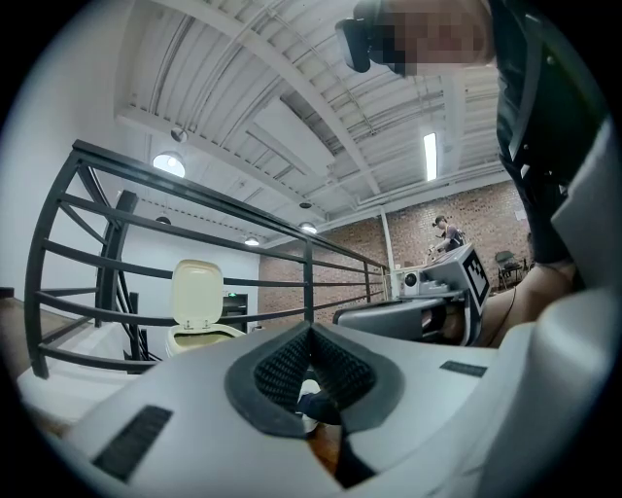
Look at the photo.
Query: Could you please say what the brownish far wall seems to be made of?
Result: It seems to be made of brick.
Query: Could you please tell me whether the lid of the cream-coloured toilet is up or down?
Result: The lid is up.
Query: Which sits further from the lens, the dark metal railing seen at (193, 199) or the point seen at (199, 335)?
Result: the dark metal railing
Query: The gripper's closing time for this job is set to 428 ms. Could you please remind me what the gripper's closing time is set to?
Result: 428 ms.
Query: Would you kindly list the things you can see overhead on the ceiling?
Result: Lights, beams and pipes.
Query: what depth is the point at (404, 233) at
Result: about 3.81 meters
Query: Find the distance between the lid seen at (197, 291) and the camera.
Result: about 0.51 meters
